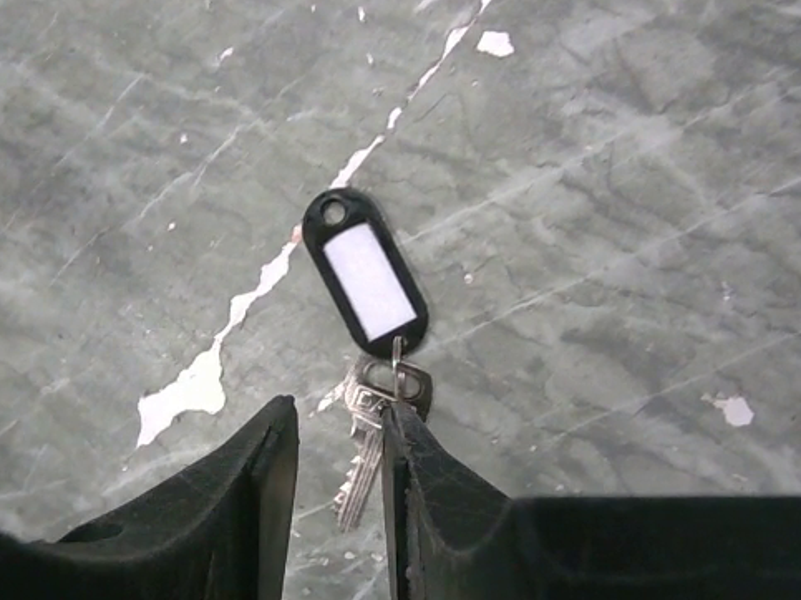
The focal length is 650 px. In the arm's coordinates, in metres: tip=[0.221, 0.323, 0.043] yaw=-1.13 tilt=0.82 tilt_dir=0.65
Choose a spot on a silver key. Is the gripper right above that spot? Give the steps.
Silver key: at (360, 438)
Where the gripper would land: (378, 384)
Gap right in the image: about -0.005 m
Gap up in the image: about -0.015 m
Image right, in the arm's axes = (cos(yaw), sin(yaw)) = (cos(-1.13), sin(-1.13)) = (0.427, -0.904)
Image up, in the arm's axes = (-sin(yaw), cos(yaw)) = (0.904, 0.427)
Move = gap right * image right + gap up * image up = -0.005 * (0.427, -0.904) + (-0.015) * (0.904, 0.427) = (-0.016, -0.002) m
Target = tip + move = (0.221, 0.323) + (-0.016, -0.002) = (0.205, 0.321) m
Length of the move = sqrt((-0.016)^2 + (-0.002)^2) = 0.016 m
Lined up (within 0.02 m)? 0.016 < 0.02, so yes
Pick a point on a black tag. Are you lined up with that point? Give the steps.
Black tag: at (365, 272)
Where the gripper would land: (378, 384)
Gap right in the image: about -0.003 m
Gap up in the image: about 0.030 m
Image right, in the arm's axes = (cos(yaw), sin(yaw)) = (cos(-1.13), sin(-1.13)) = (0.427, -0.904)
Image up, in the arm's axes = (-sin(yaw), cos(yaw)) = (0.904, 0.427)
Move = gap right * image right + gap up * image up = -0.003 * (0.427, -0.904) + 0.030 * (0.904, 0.427) = (0.026, 0.016) m
Target = tip + move = (0.221, 0.323) + (0.026, 0.016) = (0.247, 0.339) m
Length of the move = sqrt(0.026^2 + 0.016^2) = 0.031 m
Lined up (within 0.02 m)? 0.031 >= 0.02, so no
